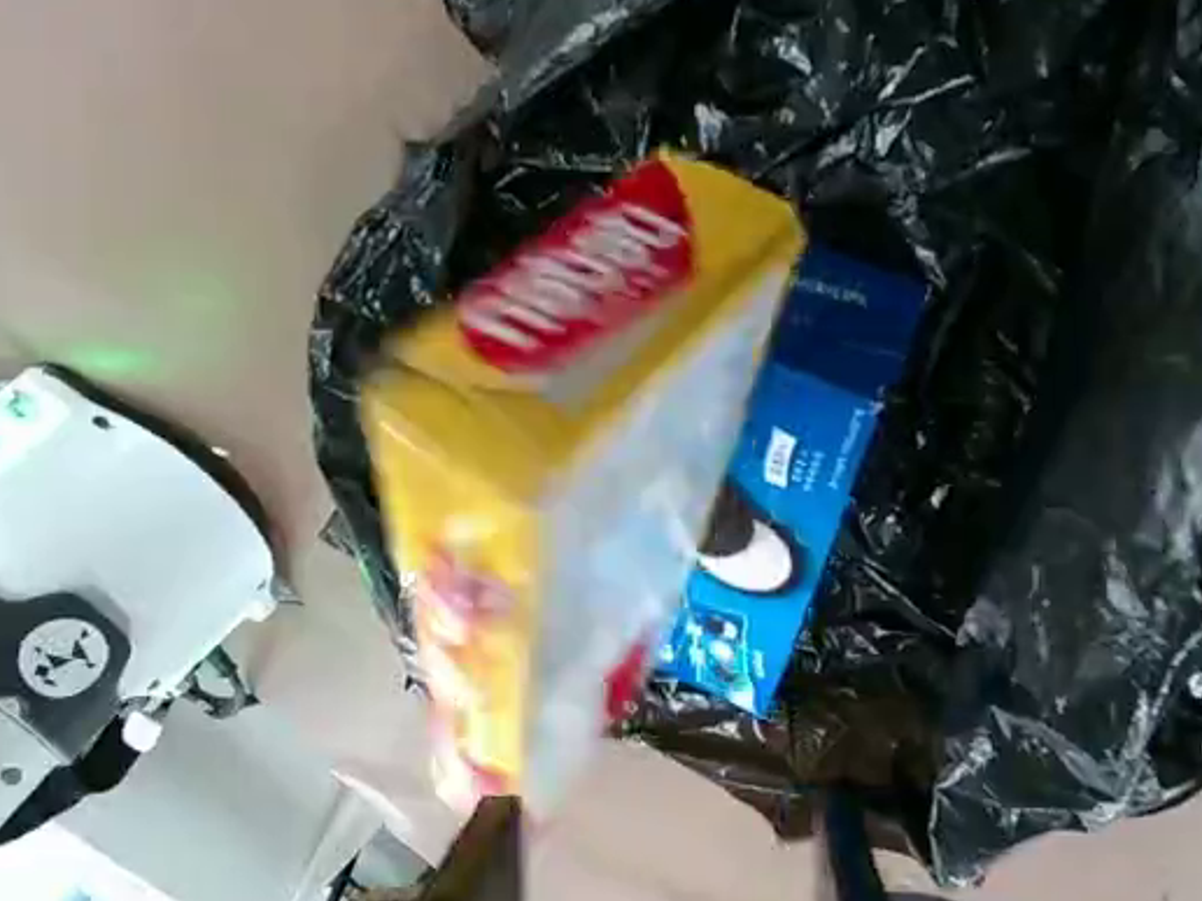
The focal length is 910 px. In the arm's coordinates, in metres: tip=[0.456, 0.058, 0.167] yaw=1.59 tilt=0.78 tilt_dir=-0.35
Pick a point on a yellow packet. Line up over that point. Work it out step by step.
Yellow packet: at (555, 441)
Spot straight below the gripper: (846, 418)
Offset right in the picture ≈ -0.026 m
Offset up in the picture ≈ 0.060 m, after correcting for the viewing angle (in raw pixels, the point is below the landing spot)
Picture right, in the arm's axes = (cos(yaw), sin(yaw)) = (cos(1.59), sin(1.59)) = (-0.019, 1.000)
Picture up, in the arm's axes = (-sin(yaw), cos(yaw)) = (-1.000, -0.019)
Move = offset right · picture right + offset up · picture up = -0.026 · (-0.019, 1.000) + 0.060 · (-1.000, -0.019) = (-0.060, -0.027) m
Goal = tip + move = (0.456, 0.058) + (-0.060, -0.027) = (0.396, 0.031) m
Distance to move = √((-0.060)² + (-0.027)²) = 0.066 m
Lined up already (within 0.02 m)? 0.066 ≥ 0.02, so no
